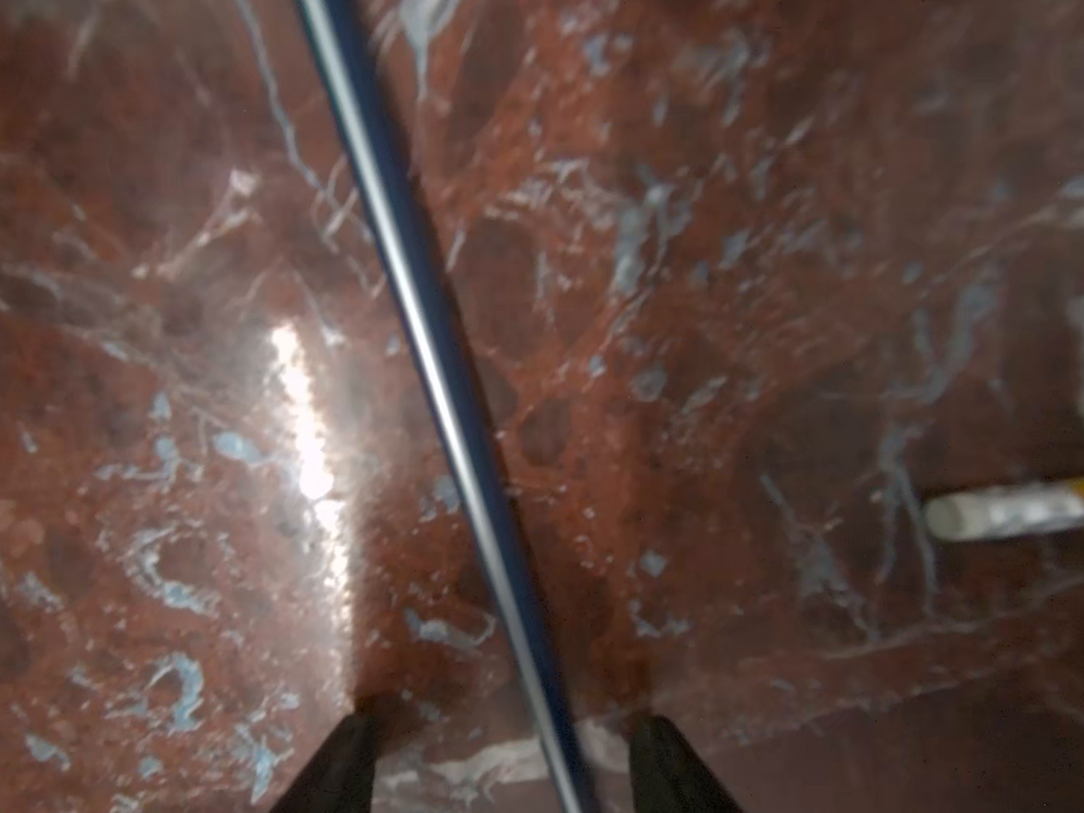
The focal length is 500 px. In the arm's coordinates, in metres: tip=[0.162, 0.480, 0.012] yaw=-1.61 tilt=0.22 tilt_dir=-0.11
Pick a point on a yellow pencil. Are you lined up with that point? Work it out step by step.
Yellow pencil: at (984, 514)
Going straight down, the gripper lands at: (504, 726)
Error right in the picture ≈ 0.077 m
Error up in the picture ≈ 0.043 m
Picture right, in the arm's axes = (cos(yaw), sin(yaw)) = (cos(-1.61), sin(-1.61)) = (-0.039, -0.999)
Picture up, in the arm's axes = (-sin(yaw), cos(yaw)) = (0.999, -0.039)
Move = error right × picture right + error up × picture up = 0.077 × (-0.039, -0.999) + 0.043 × (0.999, -0.039) = (0.040, -0.079) m
Goal = tip + move = (0.162, 0.480) + (0.040, -0.079) = (0.202, 0.401) m
Distance to move = √(0.040² + (-0.079)²) = 0.089 m
Lined up (within 0.02 m)? 0.089 ≥ 0.02, so no
